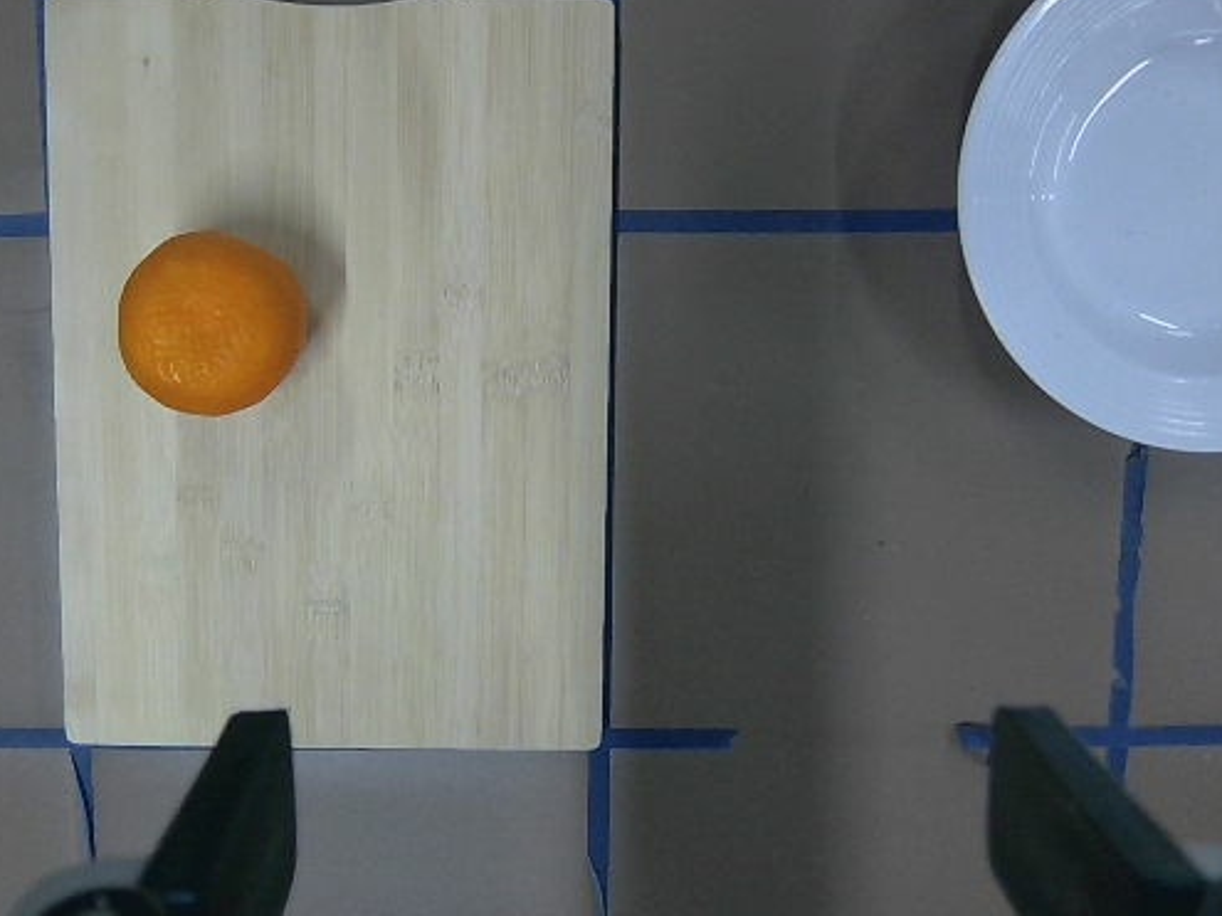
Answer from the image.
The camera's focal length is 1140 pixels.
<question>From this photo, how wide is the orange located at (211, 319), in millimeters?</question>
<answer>The estimated width of the orange located at (211, 319) is 71 mm.</answer>
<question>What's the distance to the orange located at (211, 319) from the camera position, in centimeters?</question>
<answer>The orange located at (211, 319) has a depth from the camera of 43.1 cm.</answer>
